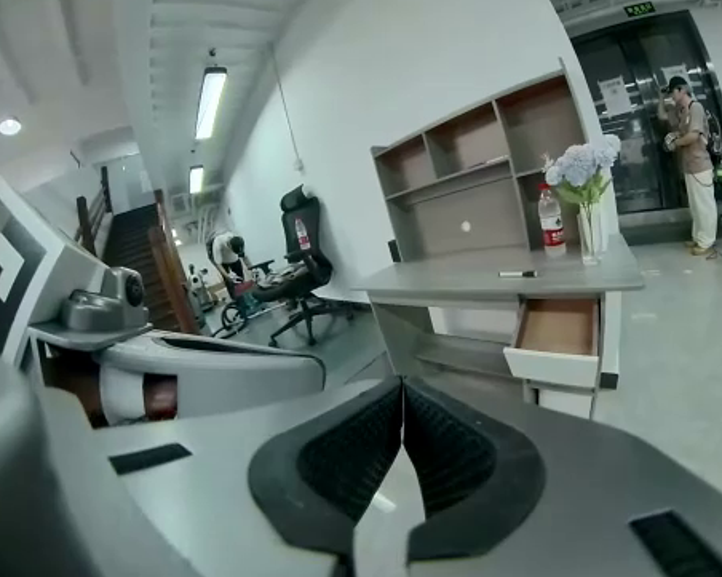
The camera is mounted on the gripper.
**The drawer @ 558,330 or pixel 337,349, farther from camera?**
Pixel 337,349.

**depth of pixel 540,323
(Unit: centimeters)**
52.5 centimeters.

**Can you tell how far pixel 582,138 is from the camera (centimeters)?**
48.8 centimeters.

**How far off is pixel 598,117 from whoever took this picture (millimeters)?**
427 millimeters.

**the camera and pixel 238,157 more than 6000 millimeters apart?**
No.

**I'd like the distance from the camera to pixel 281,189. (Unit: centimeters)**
227.8 centimeters.

